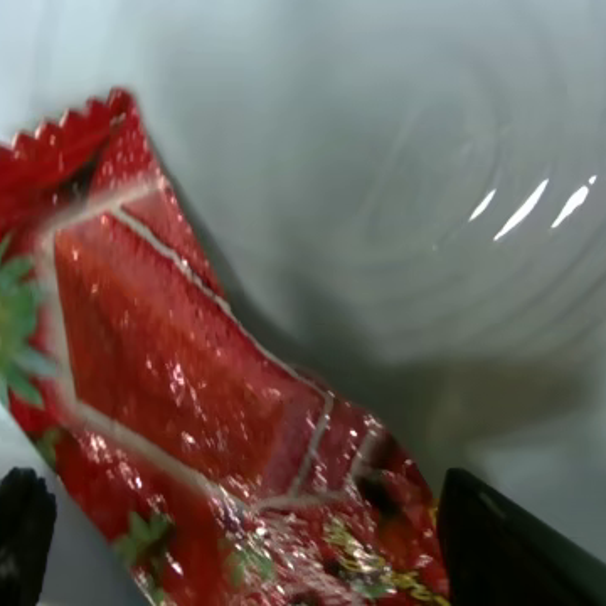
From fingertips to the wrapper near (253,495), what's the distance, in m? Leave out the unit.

0.016

